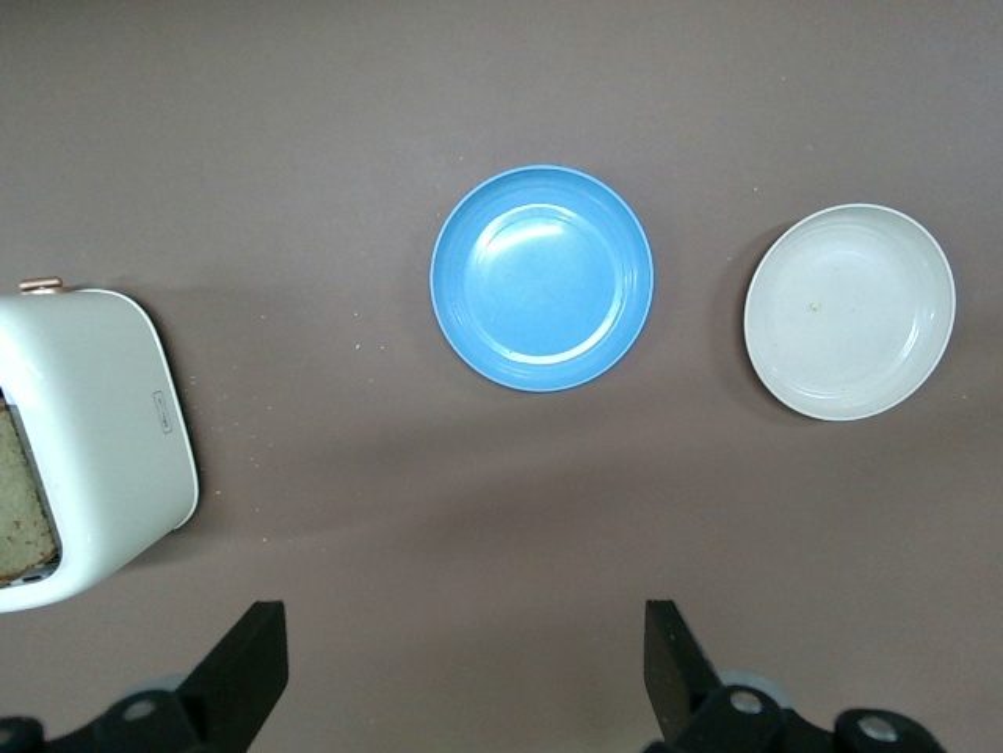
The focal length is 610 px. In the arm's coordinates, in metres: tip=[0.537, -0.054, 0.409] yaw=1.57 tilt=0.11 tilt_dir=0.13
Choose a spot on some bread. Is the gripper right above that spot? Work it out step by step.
Bread: at (25, 532)
Going straight down, the gripper lands at: (489, 367)
Gap right in the picture ≈ -0.310 m
Gap up in the picture ≈ -0.076 m
Picture right, in the arm's axes = (cos(yaw), sin(yaw)) = (cos(1.57), sin(1.57)) = (0.001, 1.000)
Picture up, in the arm's axes = (-sin(yaw), cos(yaw)) = (-1.000, 0.001)
Move = gap right · picture right + gap up · picture up = -0.310 · (0.001, 1.000) + (-0.076) · (-1.000, 0.001) = (0.076, -0.310) m
Target = tip + move = (0.537, -0.054) + (0.076, -0.310) = (0.613, -0.364) m
Distance to move = √(0.076² + (-0.310)²) = 0.319 m
Lined up (within 0.02 m)? 0.319 ≥ 0.02, so no
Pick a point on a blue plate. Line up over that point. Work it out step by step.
Blue plate: at (541, 275)
Going straight down, the gripper lands at: (489, 367)
Gap right in the picture ≈ 0.049 m
Gap up in the picture ≈ 0.082 m
Picture right, in the arm's axes = (cos(yaw), sin(yaw)) = (cos(1.57), sin(1.57)) = (0.001, 1.000)
Picture up, in the arm's axes = (-sin(yaw), cos(yaw)) = (-1.000, 0.001)
Move = gap right · picture right + gap up · picture up = 0.049 · (0.001, 1.000) + 0.082 · (-1.000, 0.001) = (-0.082, 0.049) m
Target = tip + move = (0.537, -0.054) + (-0.082, 0.049) = (0.455, -0.005) m
Distance to move = √((-0.082)² + 0.049²) = 0.096 m
Lined up already (within 0.02 m)? 0.096 ≥ 0.02, so no
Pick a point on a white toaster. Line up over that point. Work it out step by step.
White toaster: at (85, 377)
Going straight down, the gripper lands at: (489, 367)
Gap right in the picture ≈ -0.294 m
Gap up in the picture ≈ 0.018 m
Picture right, in the arm's axes = (cos(yaw), sin(yaw)) = (cos(1.57), sin(1.57)) = (0.001, 1.000)
Picture up, in the arm's axes = (-sin(yaw), cos(yaw)) = (-1.000, 0.001)
Move = gap right · picture right + gap up · picture up = -0.294 · (0.001, 1.000) + 0.018 · (-1.000, 0.001) = (-0.018, -0.294) m
Target = tip + move = (0.537, -0.054) + (-0.018, -0.294) = (0.519, -0.348) m
Distance to move = √((-0.018)² + (-0.294)²) = 0.295 m
Lined up already (within 0.02 m)? 0.295 ≥ 0.02, so no
